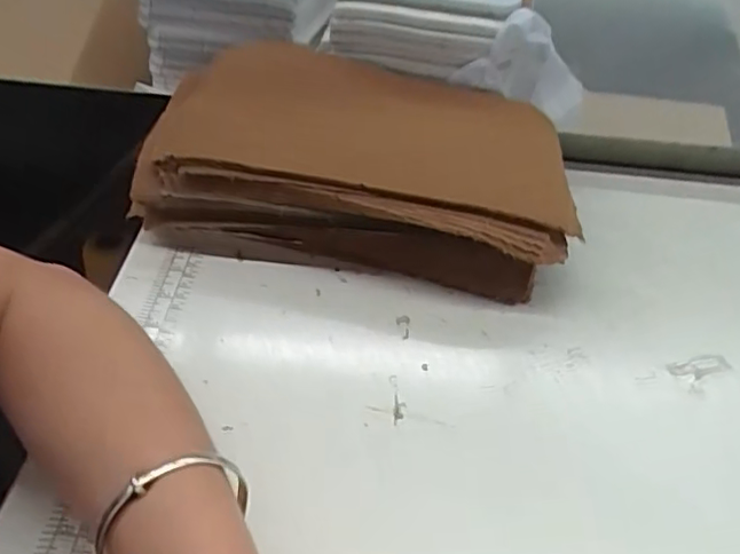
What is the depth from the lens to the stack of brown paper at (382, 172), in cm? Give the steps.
Opposite edges: (139, 152), (580, 226)
Real span across the view ≈ 31.1 cm
Span in the image = √((580 − 139)² + (226 − 152)²) = 447 px
Focal length ≈ 700 px
Distance from the camera = focal length × real span ÷ span in the image = 700 × 31.1 ÷ 447 = 48.7 cm
